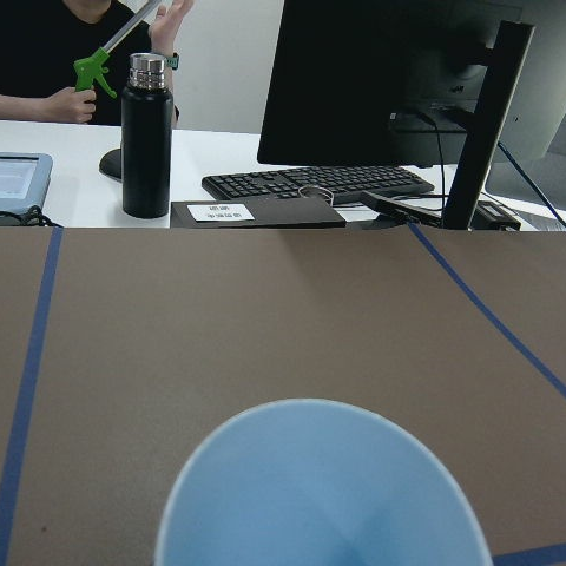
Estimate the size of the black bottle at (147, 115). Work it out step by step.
True span ≈ 22.7 cm
Opposite edges: (147, 53), (147, 217)
Apparent span = 217 - 53 = 164 px
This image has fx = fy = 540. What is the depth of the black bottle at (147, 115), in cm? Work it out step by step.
Depth = focal length · true span / apparent span = 540 · 22.7 / 164 = 74.7 cm
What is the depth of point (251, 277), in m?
0.516
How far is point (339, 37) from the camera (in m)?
0.627
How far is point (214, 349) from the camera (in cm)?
41.9
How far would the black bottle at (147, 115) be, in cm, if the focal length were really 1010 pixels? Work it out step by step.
Depth = focal length · true span / apparent span = 1010 · 22.7 / 164 = 139.8 cm
